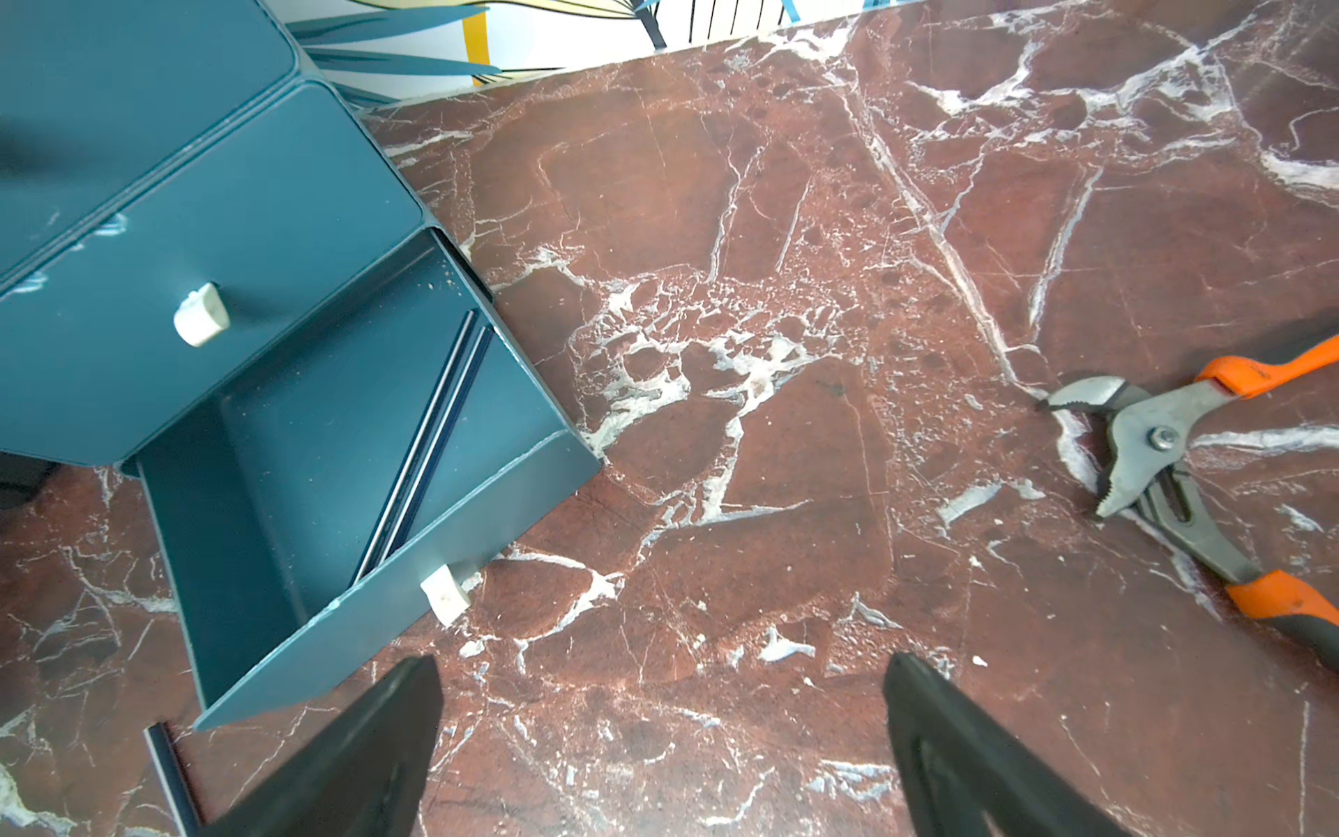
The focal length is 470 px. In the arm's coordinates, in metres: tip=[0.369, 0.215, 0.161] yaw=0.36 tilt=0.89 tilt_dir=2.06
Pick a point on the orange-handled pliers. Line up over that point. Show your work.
Orange-handled pliers: pixel (1160, 464)
Going straight down, the gripper lands at: (707, 654)
Error right in the picture ≈ 0.209 m
Error up in the picture ≈ 0.074 m
Picture right, in the arm's axes = (cos(yaw), sin(yaw)) = (cos(0.36), sin(0.36)) = (0.936, 0.352)
Picture up, in the arm's axes = (-sin(yaw), cos(yaw)) = (-0.352, 0.936)
Move = error right · picture right + error up · picture up = 0.209 · (0.936, 0.352) + 0.074 · (-0.352, 0.936) = (0.170, 0.143) m
Goal = tip + move = (0.369, 0.215) + (0.170, 0.143) = (0.539, 0.358) m
Length of the move = √(0.170² + 0.143²) = 0.222 m
Lined up before moving (within 0.02 m)? 0.222 ≥ 0.02, so no
